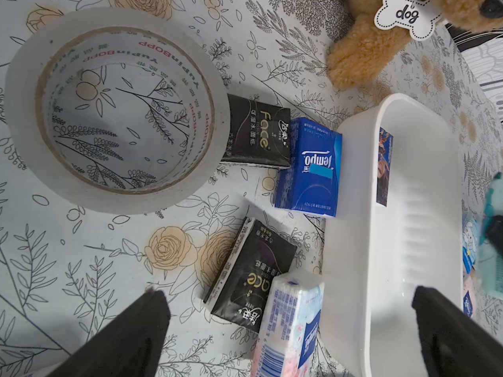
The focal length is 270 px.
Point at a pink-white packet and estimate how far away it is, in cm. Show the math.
Position in the image: (290, 324)
Edges: (261, 324), (305, 334)
Span in the image = √((305 − 261)² + (334 − 324)²) = 45 px
Real span ≈ 3.0 cm
Depth = focal length × real span / span in the image = 270 × 3.0 / 45 = 18.0 cm
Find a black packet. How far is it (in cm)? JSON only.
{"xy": [249, 272], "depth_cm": 18.8}
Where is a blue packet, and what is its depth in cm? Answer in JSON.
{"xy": [311, 167], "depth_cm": 22.3}
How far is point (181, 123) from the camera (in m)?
0.19
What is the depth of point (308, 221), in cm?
25.5
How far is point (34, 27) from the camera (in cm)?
15.0
